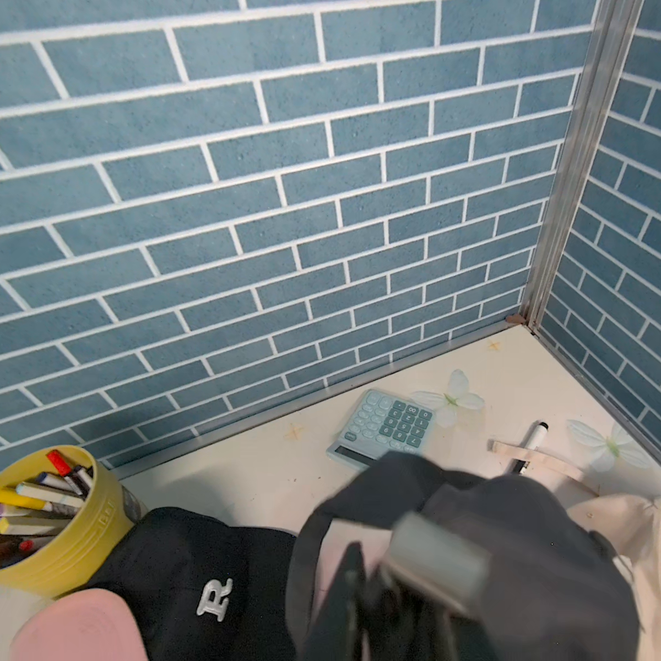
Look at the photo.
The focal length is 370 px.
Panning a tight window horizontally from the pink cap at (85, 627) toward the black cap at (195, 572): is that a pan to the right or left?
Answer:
right
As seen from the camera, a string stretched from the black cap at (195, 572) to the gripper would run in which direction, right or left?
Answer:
right
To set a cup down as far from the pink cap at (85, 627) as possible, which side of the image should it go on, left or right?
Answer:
right
